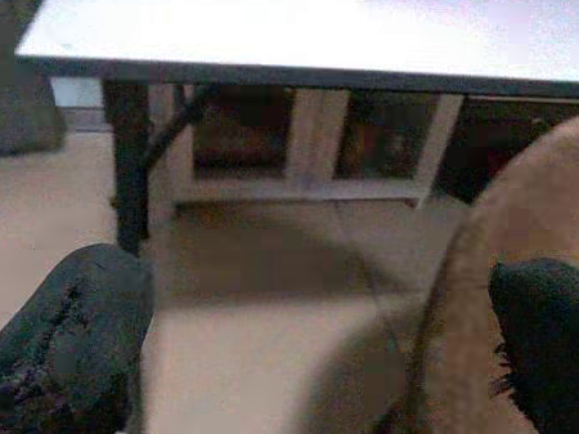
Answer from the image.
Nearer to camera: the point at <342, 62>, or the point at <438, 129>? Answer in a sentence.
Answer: The nearer one is the point at <342, 62>.
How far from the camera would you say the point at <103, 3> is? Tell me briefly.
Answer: Close to 47.7 cm.
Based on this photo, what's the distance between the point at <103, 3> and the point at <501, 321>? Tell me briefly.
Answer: Roughly 48.2 cm in a straight line.
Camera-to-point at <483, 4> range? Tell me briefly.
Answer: Somewhere near 64.3 cm.
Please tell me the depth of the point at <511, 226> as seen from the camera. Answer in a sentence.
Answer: That's 37.7 cm.
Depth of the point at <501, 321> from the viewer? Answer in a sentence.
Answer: Its depth is about 10.0 cm.
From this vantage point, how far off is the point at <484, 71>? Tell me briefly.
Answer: Around 45.5 cm.
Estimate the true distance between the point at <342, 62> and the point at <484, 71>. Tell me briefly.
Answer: Looks like 12.7 cm.
